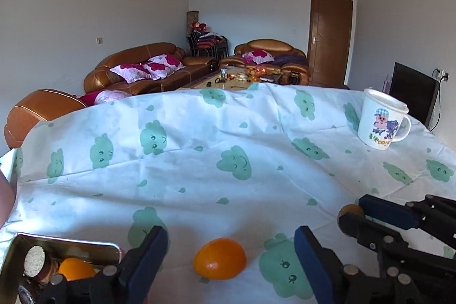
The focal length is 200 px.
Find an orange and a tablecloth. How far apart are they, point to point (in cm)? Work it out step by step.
Orange: at (220, 263), depth ≈ 13.9 cm
Tablecloth: at (236, 164), depth ≈ 27.0 cm
Offset in the image plane ≈ 8.0 cm
Depth offset = 27.0 - 13.9 = 13.1 cm
Straight-line distance = √(offset in the image plane² + depth offset²) = √(8.0² + 13.1²) = 15.3 cm
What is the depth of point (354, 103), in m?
0.381
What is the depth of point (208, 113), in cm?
31.9
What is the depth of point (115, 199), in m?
0.211
